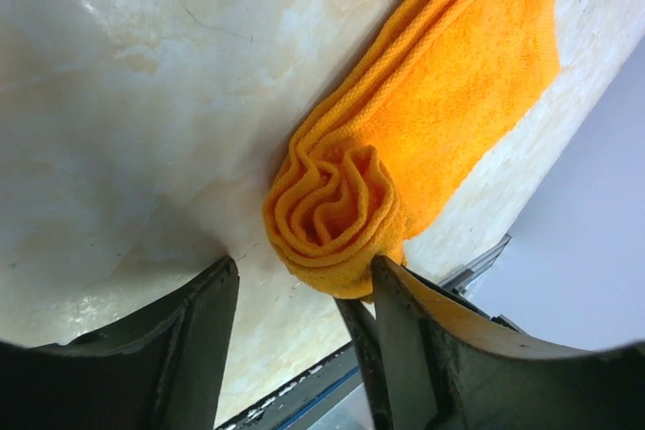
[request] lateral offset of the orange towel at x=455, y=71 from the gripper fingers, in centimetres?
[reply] Roughly 6.6 cm to the right.
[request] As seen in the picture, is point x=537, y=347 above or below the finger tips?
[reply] Point x=537, y=347 appears below the finger tips in the picture.
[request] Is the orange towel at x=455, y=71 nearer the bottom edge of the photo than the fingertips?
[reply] No.
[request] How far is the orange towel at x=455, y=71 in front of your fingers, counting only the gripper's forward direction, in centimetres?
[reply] It's 7.3 cm.
